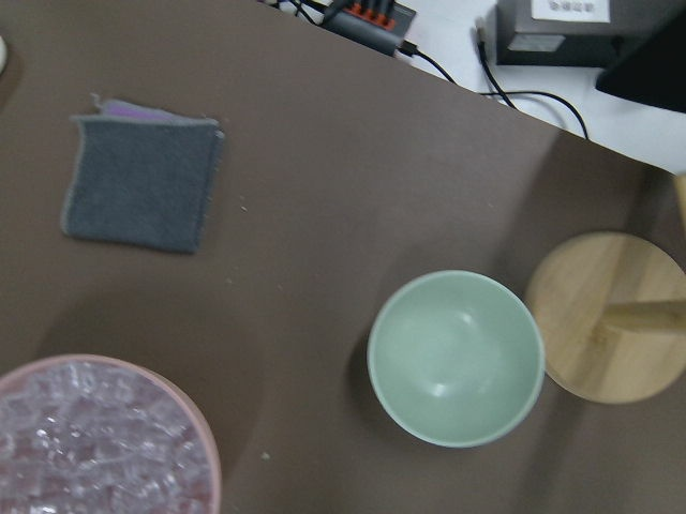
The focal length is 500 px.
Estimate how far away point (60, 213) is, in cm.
45.6
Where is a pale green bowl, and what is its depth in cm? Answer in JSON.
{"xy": [456, 361], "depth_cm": 42.6}
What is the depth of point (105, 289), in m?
0.447
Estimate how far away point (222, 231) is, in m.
0.453
